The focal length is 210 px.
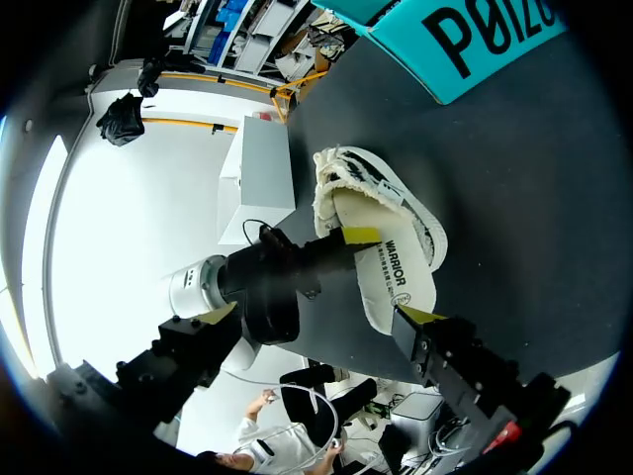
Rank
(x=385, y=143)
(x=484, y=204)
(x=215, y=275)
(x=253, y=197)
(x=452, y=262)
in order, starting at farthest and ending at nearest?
(x=253, y=197)
(x=385, y=143)
(x=215, y=275)
(x=452, y=262)
(x=484, y=204)

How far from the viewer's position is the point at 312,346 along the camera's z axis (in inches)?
17.71

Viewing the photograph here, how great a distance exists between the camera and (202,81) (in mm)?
1477

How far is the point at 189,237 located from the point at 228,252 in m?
0.355

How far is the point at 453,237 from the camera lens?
0.684ft

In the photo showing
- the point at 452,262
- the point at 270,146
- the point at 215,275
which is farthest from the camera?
the point at 270,146

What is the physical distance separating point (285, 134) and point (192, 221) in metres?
1.287

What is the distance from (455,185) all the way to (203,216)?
5.643 ft

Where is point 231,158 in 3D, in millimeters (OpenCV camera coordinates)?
(-302, -269, 651)

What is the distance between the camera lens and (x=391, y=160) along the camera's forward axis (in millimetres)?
284

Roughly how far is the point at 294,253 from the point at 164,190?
5.658 ft

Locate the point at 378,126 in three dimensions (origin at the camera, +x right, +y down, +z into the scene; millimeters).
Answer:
(98, -180, 299)

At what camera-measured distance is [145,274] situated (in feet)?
3.768

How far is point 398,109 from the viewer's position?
0.864 ft

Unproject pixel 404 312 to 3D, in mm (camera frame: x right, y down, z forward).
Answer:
(38, 34, 83)

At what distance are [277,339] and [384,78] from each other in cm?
41.9

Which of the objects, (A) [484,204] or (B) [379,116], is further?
(B) [379,116]

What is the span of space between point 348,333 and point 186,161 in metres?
1.868

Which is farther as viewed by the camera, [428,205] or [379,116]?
[379,116]

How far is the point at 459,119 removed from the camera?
18.7 cm

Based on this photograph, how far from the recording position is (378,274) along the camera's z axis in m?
0.198

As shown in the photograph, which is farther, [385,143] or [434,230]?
[385,143]

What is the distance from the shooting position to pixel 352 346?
1.117 feet
